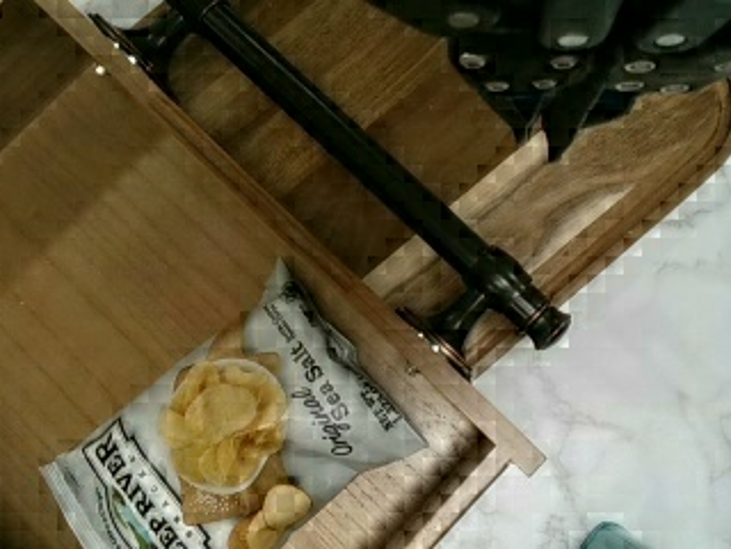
The camera sees the darker round-cornered wooden tray at pixel column 643, row 172 at a depth of 0.424m.
The camera sees the spot at pixel column 519, row 483 at a depth of 0.418m.
The camera sees the spot at pixel column 636, row 364 at a depth of 0.421m.
